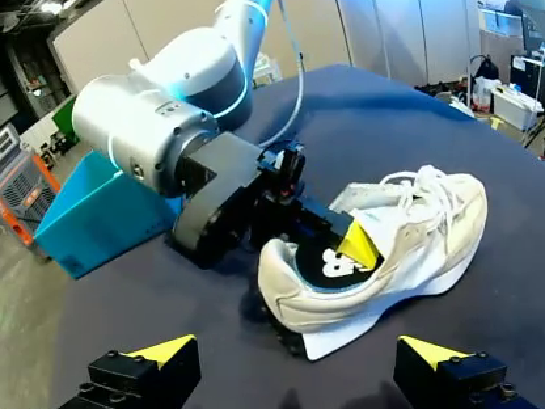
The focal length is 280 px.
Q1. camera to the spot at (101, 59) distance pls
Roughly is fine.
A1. Around 190 cm

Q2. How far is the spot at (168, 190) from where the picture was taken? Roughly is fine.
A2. Around 26 cm

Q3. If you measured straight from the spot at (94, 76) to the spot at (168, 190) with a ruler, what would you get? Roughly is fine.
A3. Around 261 cm

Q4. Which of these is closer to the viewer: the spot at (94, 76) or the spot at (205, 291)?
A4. The spot at (205, 291)

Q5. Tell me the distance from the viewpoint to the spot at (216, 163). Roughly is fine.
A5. Around 22 cm

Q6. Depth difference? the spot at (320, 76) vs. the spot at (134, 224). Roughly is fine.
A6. Around 48 cm

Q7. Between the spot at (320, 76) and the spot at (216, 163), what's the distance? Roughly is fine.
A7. Around 86 cm

